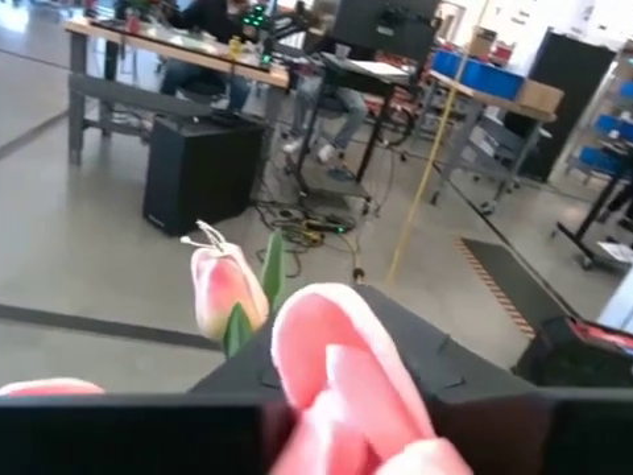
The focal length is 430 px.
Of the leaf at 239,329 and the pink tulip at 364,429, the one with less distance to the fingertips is the pink tulip.
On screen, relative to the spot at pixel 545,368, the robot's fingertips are higher.
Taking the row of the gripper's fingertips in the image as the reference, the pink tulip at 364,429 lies below it.
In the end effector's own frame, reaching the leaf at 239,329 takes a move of 4.0 cm to the left, 5.6 cm down and 7.6 cm forward.
